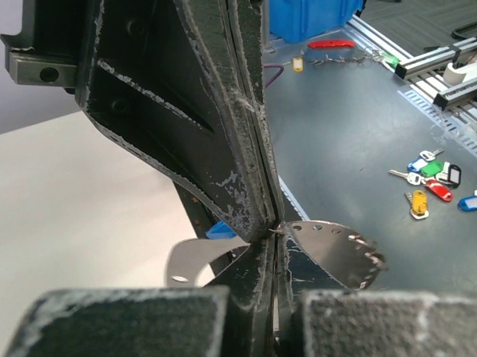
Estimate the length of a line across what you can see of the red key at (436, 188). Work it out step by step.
True span ≈ 4.8 cm
Edges: (426, 180), (451, 199)
Span in pixels = √((451 - 426)² + (199 - 180)²) = 31 px
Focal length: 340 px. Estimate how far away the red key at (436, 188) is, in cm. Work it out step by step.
Depth = focal length × true span / span in pixels = 340 × 4.8 / 31 = 52.6 cm
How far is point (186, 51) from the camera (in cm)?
10.7
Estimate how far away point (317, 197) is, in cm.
54.5
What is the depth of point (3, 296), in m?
0.449
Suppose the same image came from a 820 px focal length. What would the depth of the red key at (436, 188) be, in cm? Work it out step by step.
Depth = focal length × true span / span in pixels = 820 × 4.8 / 31 = 127.0 cm
